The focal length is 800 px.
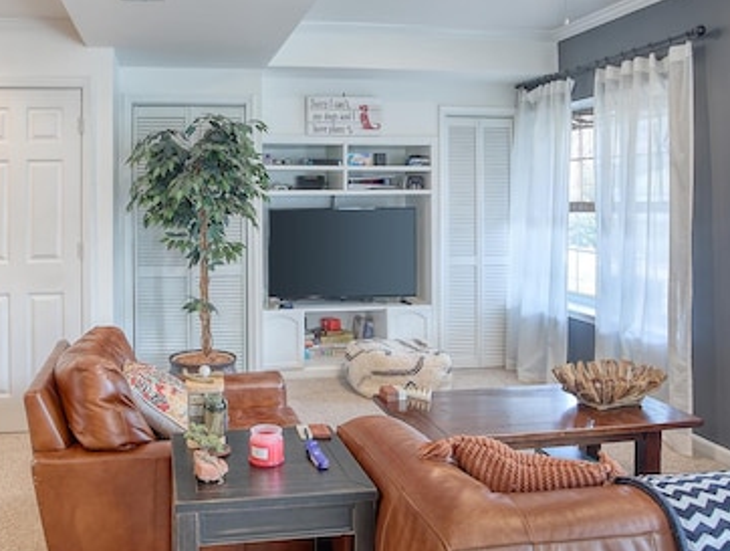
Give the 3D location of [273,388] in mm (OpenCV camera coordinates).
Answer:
(-426, 522, 3640)

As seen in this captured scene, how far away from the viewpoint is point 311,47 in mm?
5626

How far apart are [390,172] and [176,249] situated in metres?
1.88

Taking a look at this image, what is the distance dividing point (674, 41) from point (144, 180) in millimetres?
3062

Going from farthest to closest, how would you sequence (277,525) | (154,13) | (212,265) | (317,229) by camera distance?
(317,229)
(212,265)
(154,13)
(277,525)

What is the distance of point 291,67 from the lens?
570cm

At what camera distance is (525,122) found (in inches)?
256

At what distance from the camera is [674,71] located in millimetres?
4685

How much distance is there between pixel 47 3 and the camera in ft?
13.8

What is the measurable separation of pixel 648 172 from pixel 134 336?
3.52m

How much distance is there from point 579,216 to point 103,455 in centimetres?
450

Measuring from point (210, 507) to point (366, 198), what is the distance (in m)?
4.94

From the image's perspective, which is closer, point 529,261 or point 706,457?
point 706,457

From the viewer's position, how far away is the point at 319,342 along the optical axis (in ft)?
20.9

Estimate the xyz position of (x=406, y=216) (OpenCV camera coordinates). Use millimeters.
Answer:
(303, -446, 6427)

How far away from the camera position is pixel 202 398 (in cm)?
225

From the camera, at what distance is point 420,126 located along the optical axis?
653cm

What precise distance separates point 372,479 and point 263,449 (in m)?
0.30

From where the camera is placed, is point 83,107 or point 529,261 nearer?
point 83,107

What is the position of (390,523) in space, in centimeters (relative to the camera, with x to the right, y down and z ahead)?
(6, 57, 182)

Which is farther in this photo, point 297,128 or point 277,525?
point 297,128

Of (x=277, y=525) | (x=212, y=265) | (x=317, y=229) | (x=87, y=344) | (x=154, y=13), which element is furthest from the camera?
(x=317, y=229)

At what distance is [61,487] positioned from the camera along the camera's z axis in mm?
2282
